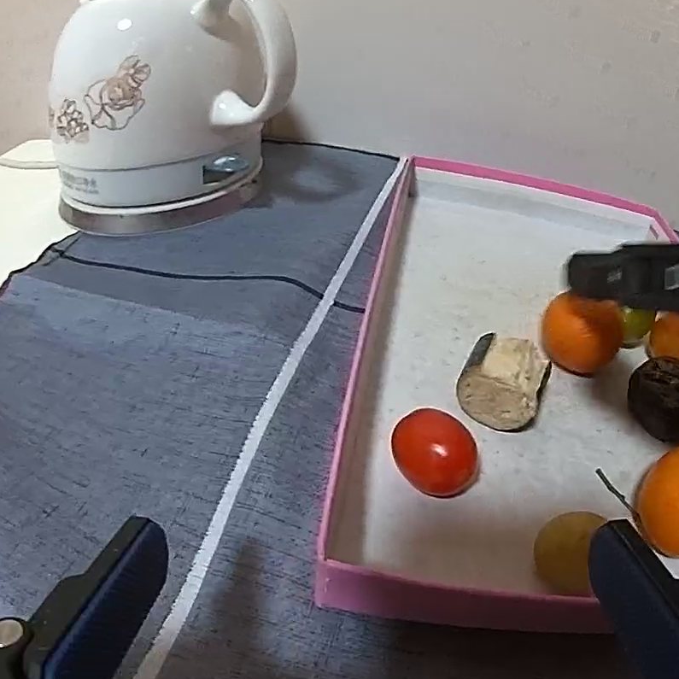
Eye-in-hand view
Please tell me the depth of the red tomato as seen from the camera. (Unit: cm) Format: JSON Answer: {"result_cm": 16.6}
How far away from the viewer does the dark round fruit at <669, 400> sit in cm? Format: JSON Answer: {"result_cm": 19.7}
The red tomato less wide than 2 centimeters? Format: JSON Answer: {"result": false}
What's the range from the camera to the small yellow fruit at <564, 542> in cm? Format: JSON Answer: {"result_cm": 14.6}
